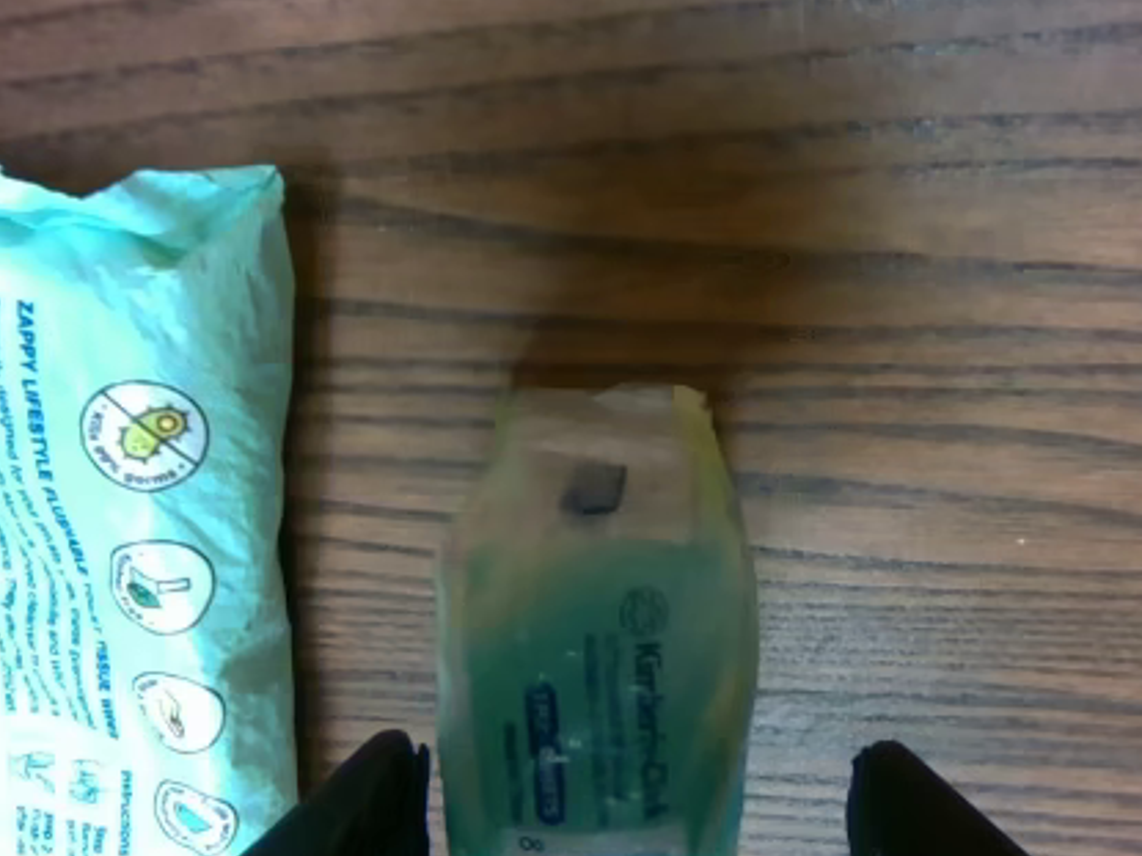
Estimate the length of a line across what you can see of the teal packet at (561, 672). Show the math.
True size ~ 2.6 cm
Edges: (441, 672), (755, 672)
Size in pixels = 755 - 441 = 314 px
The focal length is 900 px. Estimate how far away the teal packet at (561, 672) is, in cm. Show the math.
Distance from the camera = focal length * true size / size in pixels = 900 * 2.6 / 314 = 7.5 cm
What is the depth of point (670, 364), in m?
0.118
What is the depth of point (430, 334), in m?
0.119
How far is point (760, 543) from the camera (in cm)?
12.5
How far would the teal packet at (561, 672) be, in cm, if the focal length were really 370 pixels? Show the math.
Distance from the camera = focal length * true size / size in pixels = 370 * 2.6 / 314 = 3.1 cm
